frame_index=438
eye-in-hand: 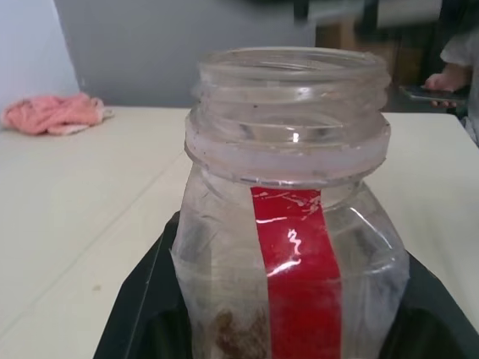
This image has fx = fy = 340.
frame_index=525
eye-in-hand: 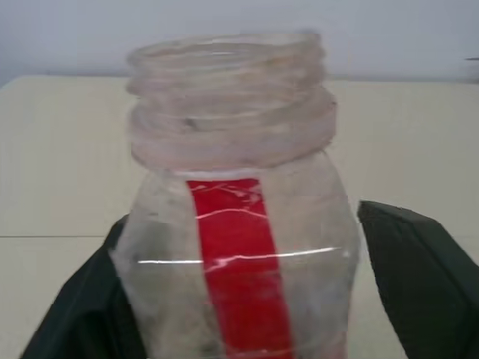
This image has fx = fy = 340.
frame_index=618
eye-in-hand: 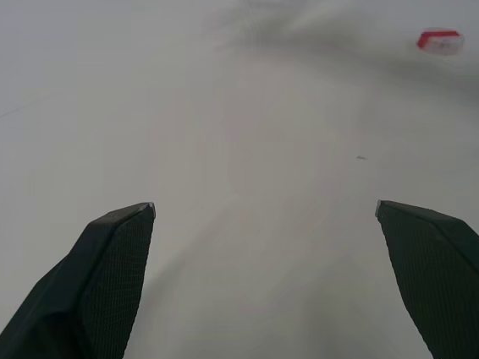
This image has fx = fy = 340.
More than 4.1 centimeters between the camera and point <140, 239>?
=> Yes.
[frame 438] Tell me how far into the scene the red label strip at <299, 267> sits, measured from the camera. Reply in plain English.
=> The depth of the red label strip at <299, 267> is 5.7 centimeters.
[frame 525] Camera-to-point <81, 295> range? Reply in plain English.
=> Seen from the camera, point <81, 295> lies at a depth of 6.1 centimeters.
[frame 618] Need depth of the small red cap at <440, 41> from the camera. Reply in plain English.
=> The small red cap at <440, 41> is at a depth of 33.6 centimeters.
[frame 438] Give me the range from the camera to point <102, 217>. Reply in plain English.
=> Point <102, 217> appears at a camera distance of 35.4 centimeters.
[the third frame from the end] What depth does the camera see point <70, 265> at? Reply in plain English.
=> The range from the camera to point <70, 265> is 29.2 centimeters.
